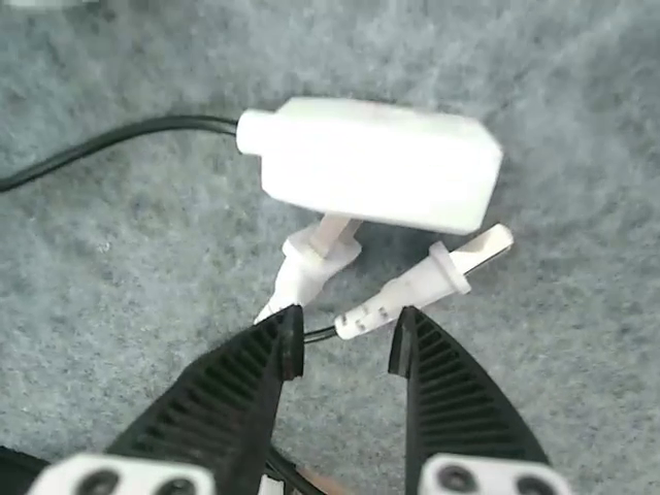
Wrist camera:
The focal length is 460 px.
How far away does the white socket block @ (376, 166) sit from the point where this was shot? Depth: 9.8 cm.
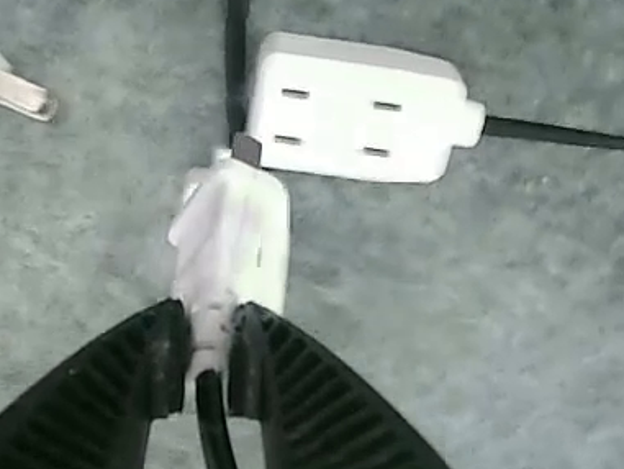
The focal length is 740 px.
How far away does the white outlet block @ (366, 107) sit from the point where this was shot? Depth: 17.8 cm.
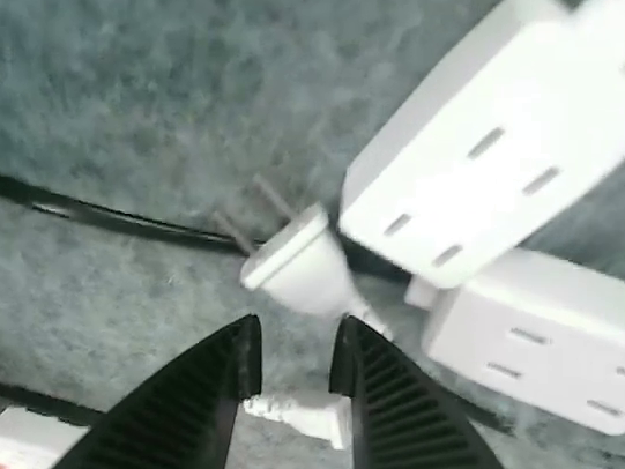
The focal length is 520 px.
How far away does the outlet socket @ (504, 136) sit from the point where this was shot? Depth: 8.3 cm.
